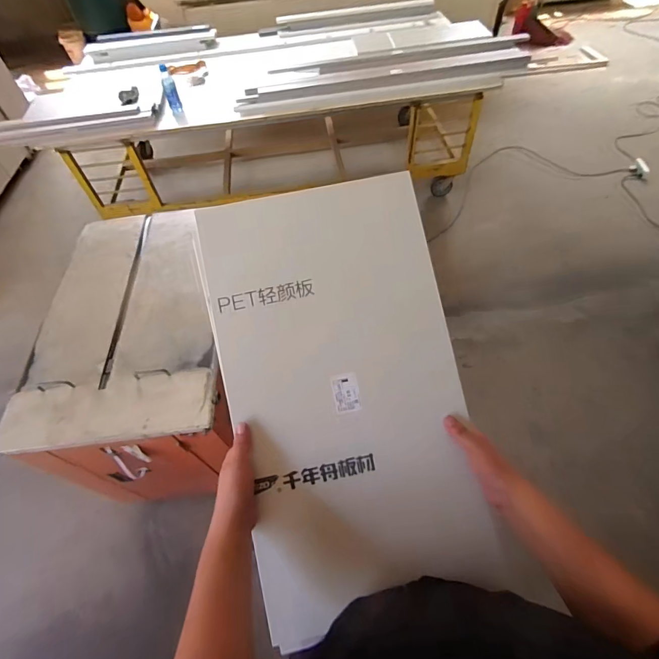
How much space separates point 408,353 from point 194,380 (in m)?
0.64

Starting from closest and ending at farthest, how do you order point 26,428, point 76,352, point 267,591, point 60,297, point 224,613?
point 224,613
point 267,591
point 26,428
point 76,352
point 60,297

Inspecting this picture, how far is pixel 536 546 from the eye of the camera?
1.552 feet

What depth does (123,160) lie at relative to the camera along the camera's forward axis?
7.648 ft

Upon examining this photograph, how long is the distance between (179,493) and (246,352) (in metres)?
1.12

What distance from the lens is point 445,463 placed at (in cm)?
57.1

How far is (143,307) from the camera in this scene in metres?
1.15

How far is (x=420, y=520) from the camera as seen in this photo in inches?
21.76

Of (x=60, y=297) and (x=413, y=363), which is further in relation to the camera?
(x=60, y=297)

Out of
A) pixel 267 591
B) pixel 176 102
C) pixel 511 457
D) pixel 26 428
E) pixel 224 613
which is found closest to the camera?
pixel 224 613

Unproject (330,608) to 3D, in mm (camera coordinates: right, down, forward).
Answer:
(1, 394, 535)

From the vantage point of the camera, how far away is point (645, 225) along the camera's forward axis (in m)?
2.22

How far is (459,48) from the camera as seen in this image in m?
2.08

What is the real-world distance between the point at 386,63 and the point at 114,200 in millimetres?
1702

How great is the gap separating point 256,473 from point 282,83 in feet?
6.66

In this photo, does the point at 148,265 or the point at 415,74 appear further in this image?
the point at 415,74

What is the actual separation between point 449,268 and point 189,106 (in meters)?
1.74

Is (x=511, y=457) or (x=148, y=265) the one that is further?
(x=511, y=457)

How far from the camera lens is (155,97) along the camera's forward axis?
1.86 meters

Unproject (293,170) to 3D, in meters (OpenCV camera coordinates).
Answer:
(-0.237, -1.045, 2.523)

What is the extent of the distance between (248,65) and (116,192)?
3.464ft

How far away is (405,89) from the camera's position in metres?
2.02

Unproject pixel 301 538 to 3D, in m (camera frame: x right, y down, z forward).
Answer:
(-0.040, 0.303, 0.550)
